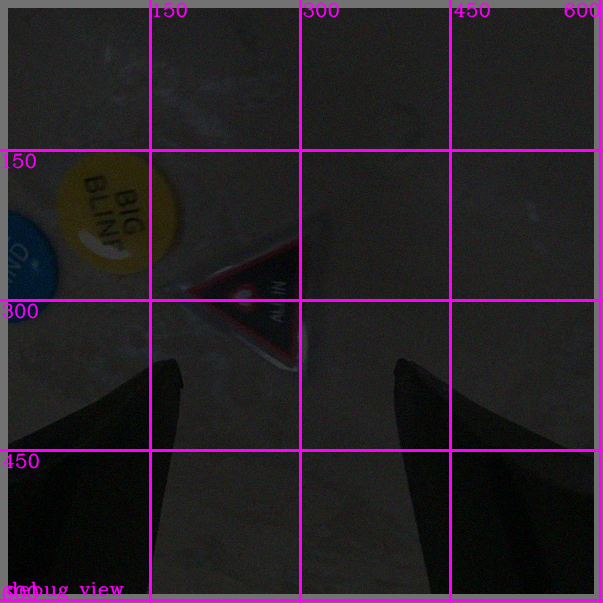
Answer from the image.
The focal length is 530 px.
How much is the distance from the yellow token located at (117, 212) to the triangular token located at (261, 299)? Close to 6.7 cm.
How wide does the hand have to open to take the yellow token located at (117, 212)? Approximately 5.0 cm.
